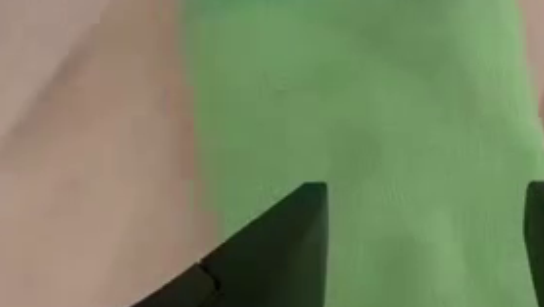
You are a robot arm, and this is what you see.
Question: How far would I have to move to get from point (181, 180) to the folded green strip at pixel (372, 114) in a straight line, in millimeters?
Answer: 59 mm

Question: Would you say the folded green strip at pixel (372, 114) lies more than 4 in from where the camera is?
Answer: yes

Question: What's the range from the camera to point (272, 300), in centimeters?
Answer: 7.0 cm

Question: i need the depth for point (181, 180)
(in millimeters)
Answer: 192 mm

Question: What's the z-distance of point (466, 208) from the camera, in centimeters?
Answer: 18.0 cm

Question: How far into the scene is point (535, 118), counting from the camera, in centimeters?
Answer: 18.8 cm

